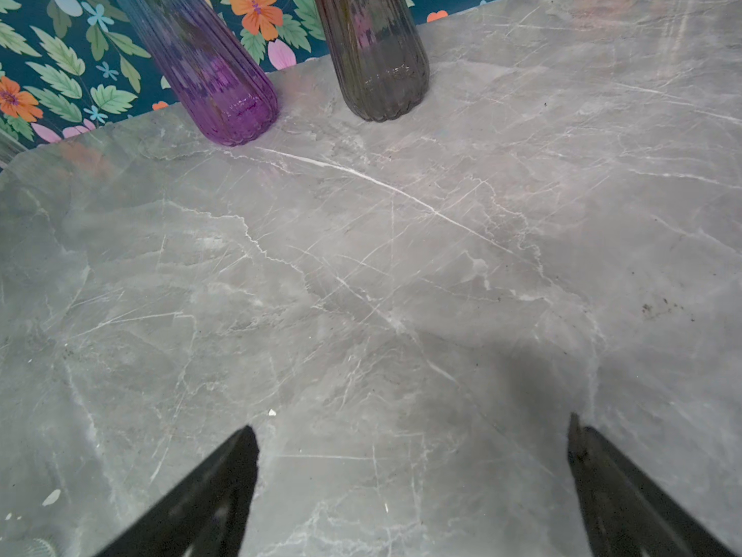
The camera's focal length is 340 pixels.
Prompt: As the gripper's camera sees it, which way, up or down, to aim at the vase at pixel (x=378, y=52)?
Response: up

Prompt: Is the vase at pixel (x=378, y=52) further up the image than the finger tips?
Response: yes

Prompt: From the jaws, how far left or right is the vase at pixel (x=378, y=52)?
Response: 1 inch to the left

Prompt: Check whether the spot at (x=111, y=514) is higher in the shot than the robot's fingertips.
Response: no

